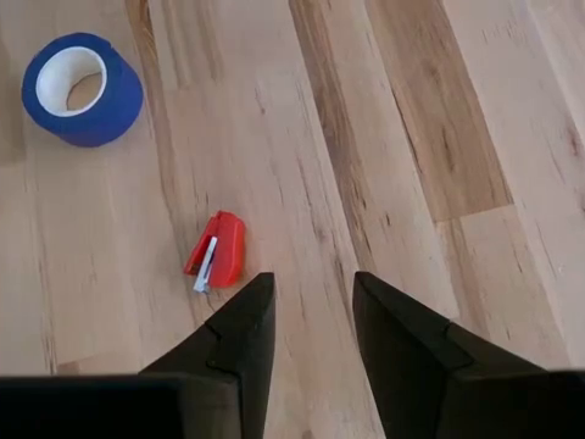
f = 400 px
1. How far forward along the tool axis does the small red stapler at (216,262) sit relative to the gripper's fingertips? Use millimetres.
89 millimetres
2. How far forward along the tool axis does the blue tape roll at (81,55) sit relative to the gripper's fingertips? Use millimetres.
155 millimetres
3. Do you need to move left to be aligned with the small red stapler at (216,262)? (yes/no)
yes
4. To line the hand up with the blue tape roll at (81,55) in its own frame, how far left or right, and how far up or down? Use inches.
5.1 inches to the left / 2.6 inches up
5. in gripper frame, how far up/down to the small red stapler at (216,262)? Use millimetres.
37 millimetres down
